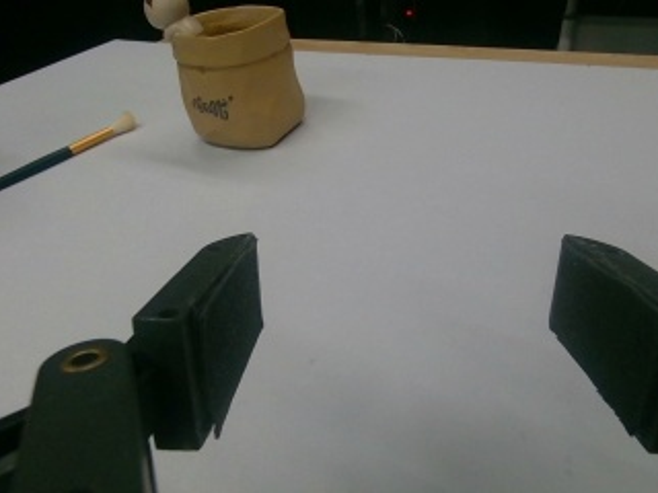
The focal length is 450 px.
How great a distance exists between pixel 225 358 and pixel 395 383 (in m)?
0.089

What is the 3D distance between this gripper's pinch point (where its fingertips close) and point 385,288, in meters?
0.082

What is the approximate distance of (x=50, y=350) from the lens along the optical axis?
199 mm

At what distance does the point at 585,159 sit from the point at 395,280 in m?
0.139

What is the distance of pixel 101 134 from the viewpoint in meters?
0.367

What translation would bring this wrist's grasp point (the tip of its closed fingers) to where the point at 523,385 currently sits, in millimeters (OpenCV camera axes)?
(48, 41, 35)

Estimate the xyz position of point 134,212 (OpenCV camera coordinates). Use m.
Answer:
(-0.115, -0.020, 0.277)

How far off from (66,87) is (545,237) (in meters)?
0.499

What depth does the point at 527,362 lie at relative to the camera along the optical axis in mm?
153

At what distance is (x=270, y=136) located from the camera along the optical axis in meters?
0.307

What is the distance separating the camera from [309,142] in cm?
31.1

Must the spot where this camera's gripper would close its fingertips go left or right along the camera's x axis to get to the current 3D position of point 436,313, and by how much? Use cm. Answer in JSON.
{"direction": "right", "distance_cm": 2.5}

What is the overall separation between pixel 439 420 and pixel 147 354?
104 millimetres

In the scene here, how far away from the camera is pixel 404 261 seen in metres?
0.203

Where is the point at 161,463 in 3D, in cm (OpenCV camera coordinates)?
(-5.4, 7.1, 15.0)

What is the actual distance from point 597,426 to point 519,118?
218 mm

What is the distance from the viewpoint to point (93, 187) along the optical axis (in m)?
0.310

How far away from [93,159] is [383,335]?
10.87 inches

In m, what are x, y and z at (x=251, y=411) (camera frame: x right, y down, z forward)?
(-0.026, 0.058, 0.159)

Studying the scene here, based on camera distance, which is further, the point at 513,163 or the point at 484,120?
the point at 484,120

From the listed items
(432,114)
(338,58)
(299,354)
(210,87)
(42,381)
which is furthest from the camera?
(338,58)

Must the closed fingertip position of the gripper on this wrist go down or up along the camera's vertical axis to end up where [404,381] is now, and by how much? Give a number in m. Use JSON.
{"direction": "down", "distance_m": 0.041}

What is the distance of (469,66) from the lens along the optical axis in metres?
0.374

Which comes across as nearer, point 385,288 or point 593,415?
point 593,415

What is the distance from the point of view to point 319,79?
1.327 feet

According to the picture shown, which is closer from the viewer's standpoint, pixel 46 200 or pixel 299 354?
pixel 299 354

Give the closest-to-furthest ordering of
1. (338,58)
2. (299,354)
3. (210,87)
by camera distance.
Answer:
(299,354) < (210,87) < (338,58)
